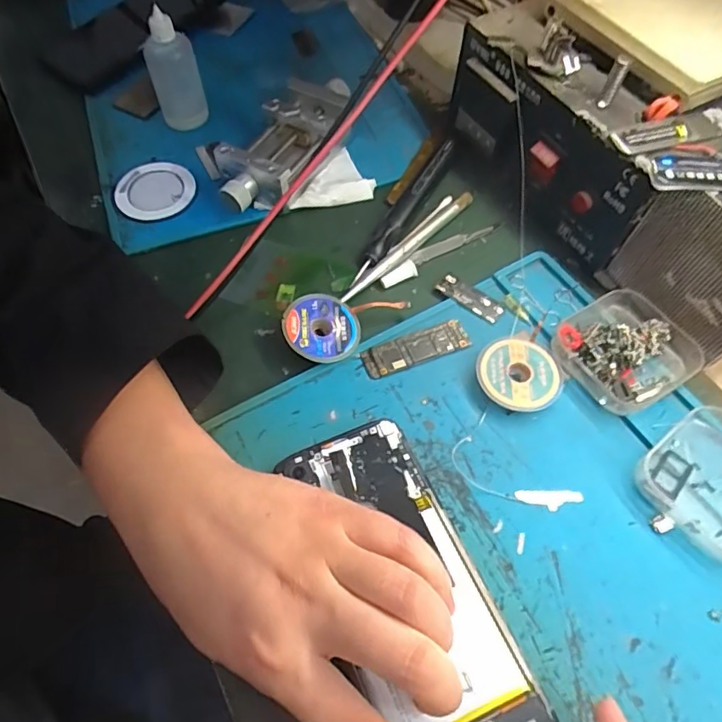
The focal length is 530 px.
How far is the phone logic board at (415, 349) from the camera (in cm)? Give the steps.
Edges: (363, 366), (465, 331)
Physical size ≈ 6.3 cm
Apparent size = √((465 − 363)² + (366 − 331)²) = 108 px
Depth = focal length × physical size ÷ apparent size = 530 × 6.3 ÷ 108 = 30.9 cm
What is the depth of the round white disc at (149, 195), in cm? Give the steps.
Edges: (113, 191), (196, 190)
Physical size ≈ 6.1 cm
Apparent size = √((196 − 113)² + (191 − 190)²) = 83 px
Depth = focal length × physical size ÷ apparent size = 530 × 6.1 ÷ 83 = 39.0 cm
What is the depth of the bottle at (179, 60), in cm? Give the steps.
Edges: (154, 4), (193, 130)
Physical size ≈ 9.8 cm
Apparent size = √((193 − 154)² + (130 − 4)²) = 132 px
Depth = focal length × physical size ÷ apparent size = 530 × 9.8 ÷ 132 = 39.3 cm
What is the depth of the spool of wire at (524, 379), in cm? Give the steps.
Edges: (476, 375), (561, 375)
Physical size ≈ 4.8 cm
Apparent size = 561 − 476 = 85 px
Depth = focal length × physical size ÷ apparent size = 530 × 4.8 ÷ 85 = 29.9 cm
